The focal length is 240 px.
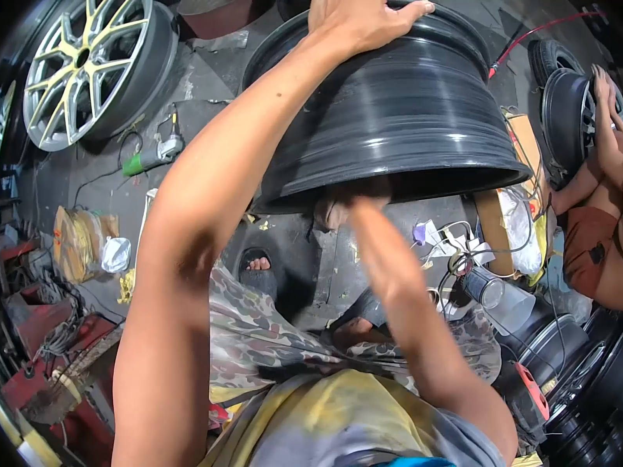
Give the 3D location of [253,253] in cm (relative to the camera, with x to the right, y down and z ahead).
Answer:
(-16.3, 5.7, 66.3)

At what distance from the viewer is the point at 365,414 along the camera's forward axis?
0.168 m

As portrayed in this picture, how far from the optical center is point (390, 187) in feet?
1.776

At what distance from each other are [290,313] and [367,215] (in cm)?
46.6

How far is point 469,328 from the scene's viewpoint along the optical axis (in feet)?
1.344

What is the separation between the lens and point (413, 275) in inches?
12.64

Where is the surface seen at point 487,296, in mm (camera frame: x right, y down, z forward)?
(513, 181, 542)

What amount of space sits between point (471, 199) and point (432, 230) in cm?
18.1

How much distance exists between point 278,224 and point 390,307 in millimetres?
415

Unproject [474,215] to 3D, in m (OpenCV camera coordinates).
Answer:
(0.513, -0.062, 0.628)

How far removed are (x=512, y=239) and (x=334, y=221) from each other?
0.534 metres

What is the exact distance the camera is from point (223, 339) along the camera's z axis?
295 millimetres

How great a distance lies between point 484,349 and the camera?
0.328 m

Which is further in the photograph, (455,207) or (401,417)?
(455,207)

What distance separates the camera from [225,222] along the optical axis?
0.180 metres

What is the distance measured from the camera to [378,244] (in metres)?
0.357

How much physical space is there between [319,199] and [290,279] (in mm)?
265

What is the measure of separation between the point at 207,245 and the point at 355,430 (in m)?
0.196

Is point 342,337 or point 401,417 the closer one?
point 401,417

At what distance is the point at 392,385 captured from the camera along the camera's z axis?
0.246 m
